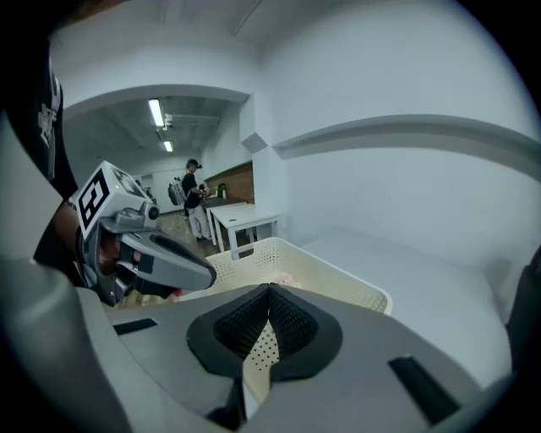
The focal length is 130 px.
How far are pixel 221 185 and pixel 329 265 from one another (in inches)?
135.73

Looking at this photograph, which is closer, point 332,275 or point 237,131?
point 332,275

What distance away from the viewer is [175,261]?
0.328 ft

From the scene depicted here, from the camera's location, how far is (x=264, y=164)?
4.598 ft

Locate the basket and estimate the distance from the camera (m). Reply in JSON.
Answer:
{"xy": [325, 277], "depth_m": 0.273}

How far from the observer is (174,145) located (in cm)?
381.9

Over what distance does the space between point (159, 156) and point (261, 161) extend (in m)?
4.937

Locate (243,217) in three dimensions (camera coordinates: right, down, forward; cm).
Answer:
(-25.1, -1.1, 119.3)

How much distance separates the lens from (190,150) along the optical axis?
14.049 feet

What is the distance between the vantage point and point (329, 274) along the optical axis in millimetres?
265

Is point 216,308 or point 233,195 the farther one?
point 233,195

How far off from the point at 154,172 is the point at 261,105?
505.3 cm

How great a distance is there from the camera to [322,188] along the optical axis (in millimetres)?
1063

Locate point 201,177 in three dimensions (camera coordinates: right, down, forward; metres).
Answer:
(-2.852, -1.755, 4.873)

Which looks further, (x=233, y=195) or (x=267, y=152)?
(x=233, y=195)

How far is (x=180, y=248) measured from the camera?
14.8cm

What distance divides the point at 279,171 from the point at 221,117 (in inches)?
95.33

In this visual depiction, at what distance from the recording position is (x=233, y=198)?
2699mm

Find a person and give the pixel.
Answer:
[194, 198]
